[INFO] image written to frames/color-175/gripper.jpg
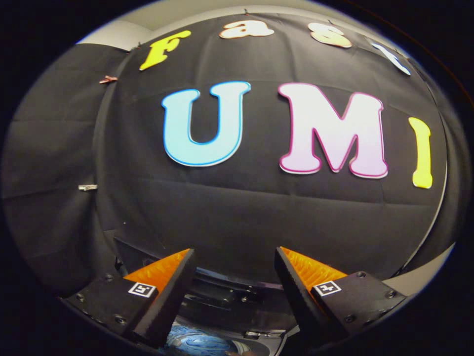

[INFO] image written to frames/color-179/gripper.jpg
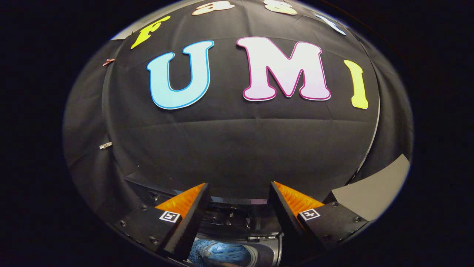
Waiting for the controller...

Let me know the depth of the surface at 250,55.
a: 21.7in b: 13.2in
b
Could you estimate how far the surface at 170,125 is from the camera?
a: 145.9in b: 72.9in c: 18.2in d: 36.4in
c
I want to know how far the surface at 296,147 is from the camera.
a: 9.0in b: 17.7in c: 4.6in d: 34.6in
b
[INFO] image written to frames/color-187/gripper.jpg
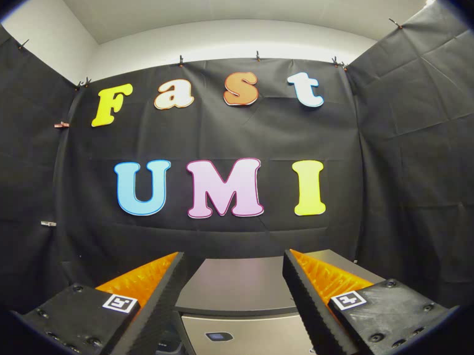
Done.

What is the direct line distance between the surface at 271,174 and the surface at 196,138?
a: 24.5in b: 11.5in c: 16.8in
c
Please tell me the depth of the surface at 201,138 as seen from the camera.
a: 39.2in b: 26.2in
a
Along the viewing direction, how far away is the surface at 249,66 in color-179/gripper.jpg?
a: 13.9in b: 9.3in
a
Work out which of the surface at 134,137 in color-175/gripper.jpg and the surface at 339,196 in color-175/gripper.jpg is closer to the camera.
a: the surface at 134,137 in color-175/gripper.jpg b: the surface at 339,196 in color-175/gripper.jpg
b
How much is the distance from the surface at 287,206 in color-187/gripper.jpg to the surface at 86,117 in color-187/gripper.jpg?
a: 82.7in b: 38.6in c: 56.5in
c
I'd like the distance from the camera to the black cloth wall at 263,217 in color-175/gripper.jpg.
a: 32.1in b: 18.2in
b
